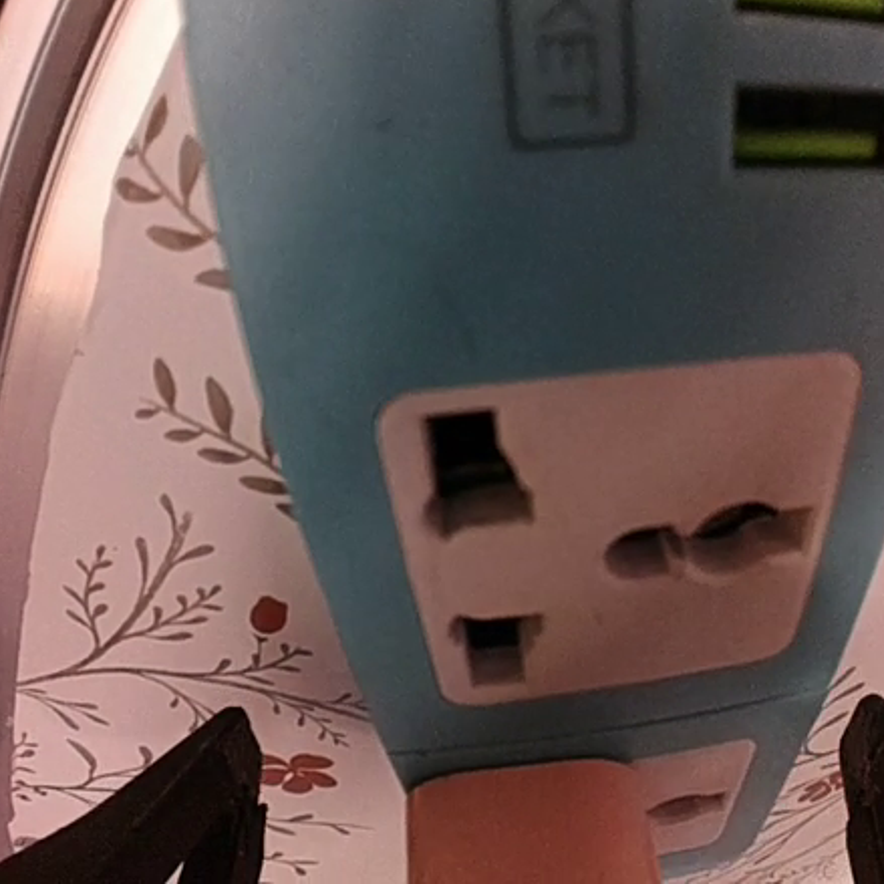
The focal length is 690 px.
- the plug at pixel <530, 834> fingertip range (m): 0.03
